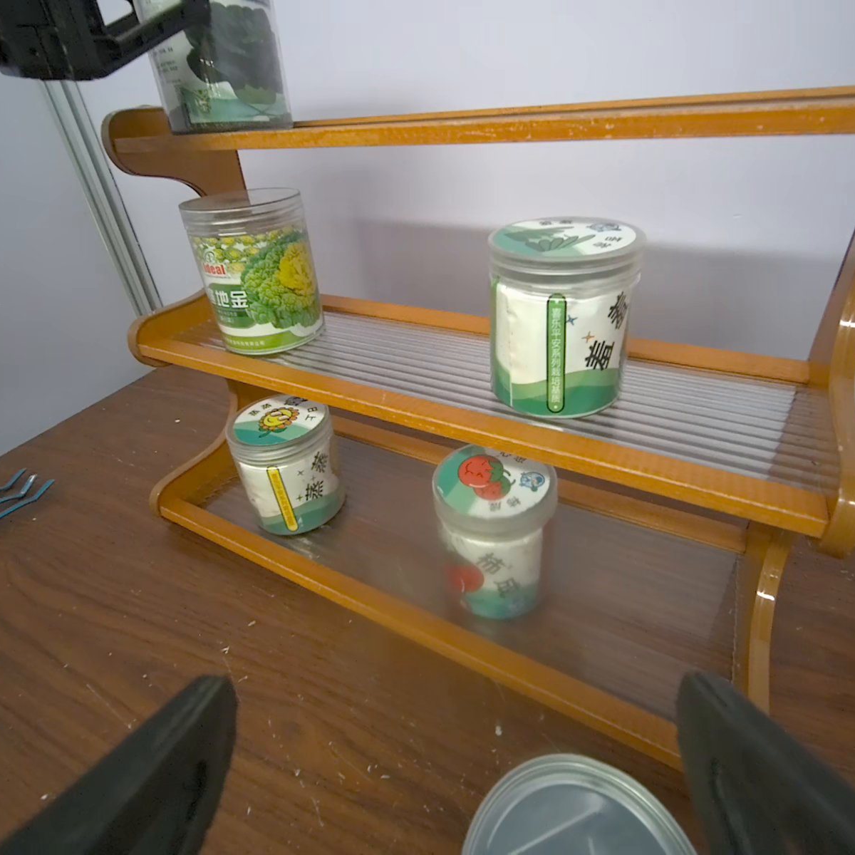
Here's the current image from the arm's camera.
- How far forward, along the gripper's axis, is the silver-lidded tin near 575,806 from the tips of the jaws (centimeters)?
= 2.8
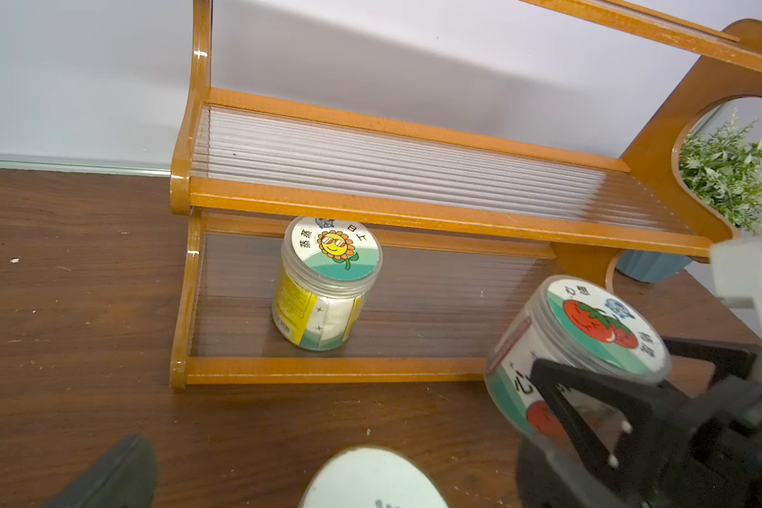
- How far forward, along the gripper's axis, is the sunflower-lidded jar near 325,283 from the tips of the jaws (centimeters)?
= 17.6
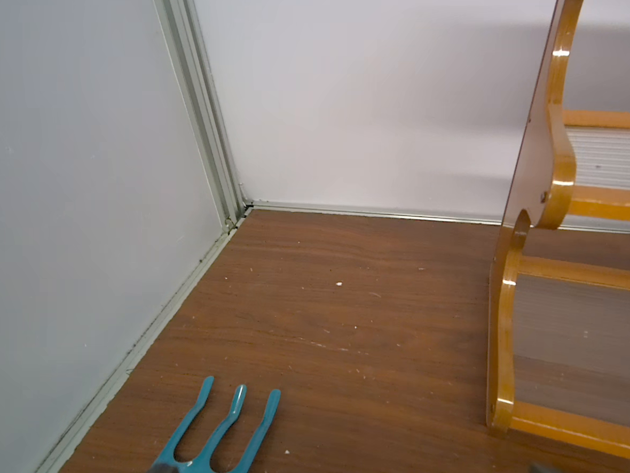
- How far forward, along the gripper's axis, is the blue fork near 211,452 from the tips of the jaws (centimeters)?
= 11.0
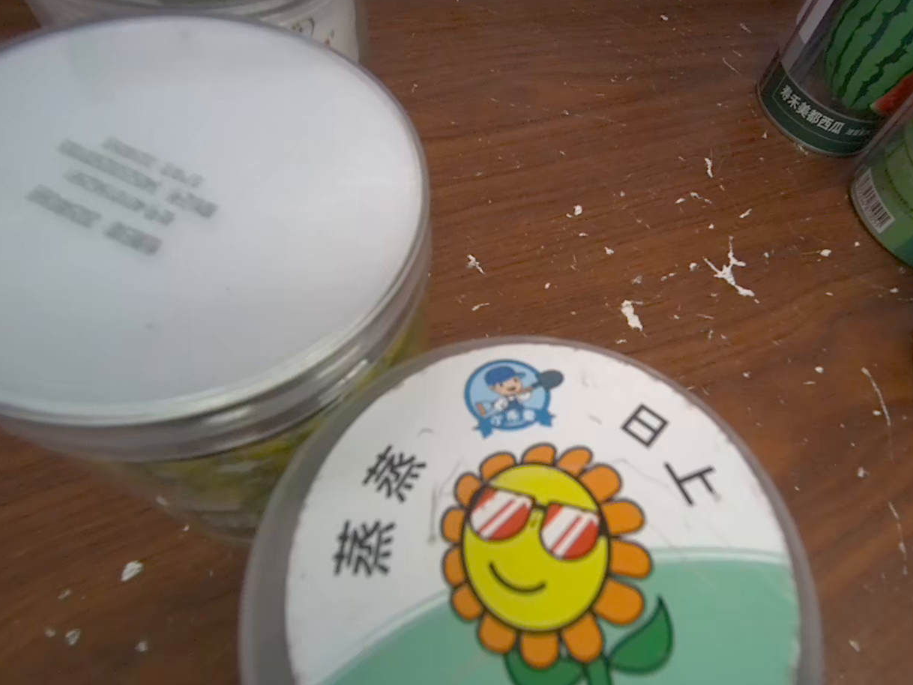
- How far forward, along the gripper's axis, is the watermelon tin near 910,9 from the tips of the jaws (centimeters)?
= 20.6
